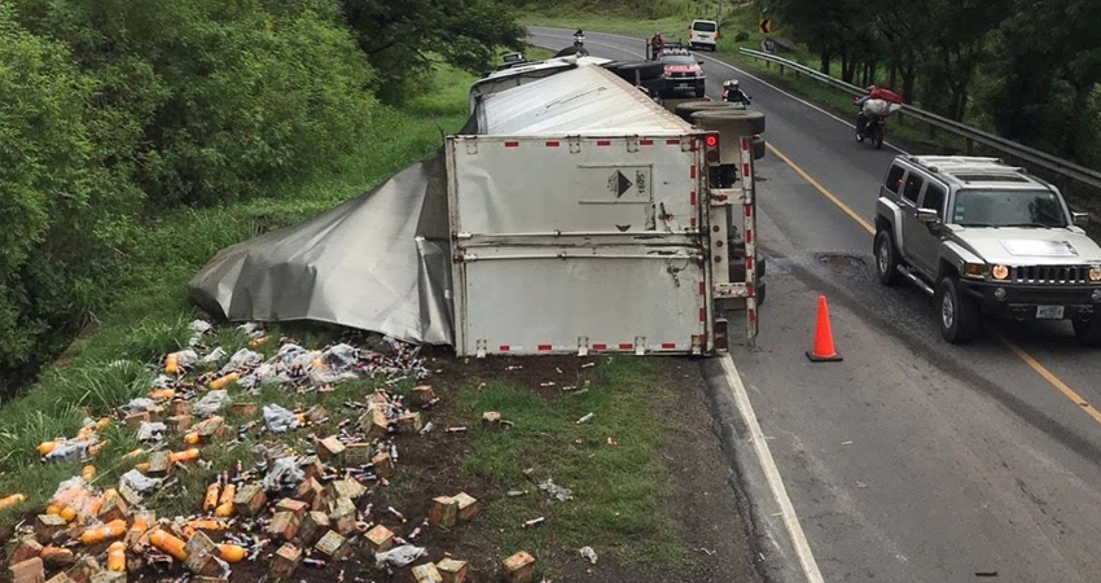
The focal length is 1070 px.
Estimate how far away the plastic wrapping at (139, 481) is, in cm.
807.0
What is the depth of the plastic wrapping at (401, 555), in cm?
710.5
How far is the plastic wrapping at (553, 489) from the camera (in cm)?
828.9
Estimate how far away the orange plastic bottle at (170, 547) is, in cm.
710.5
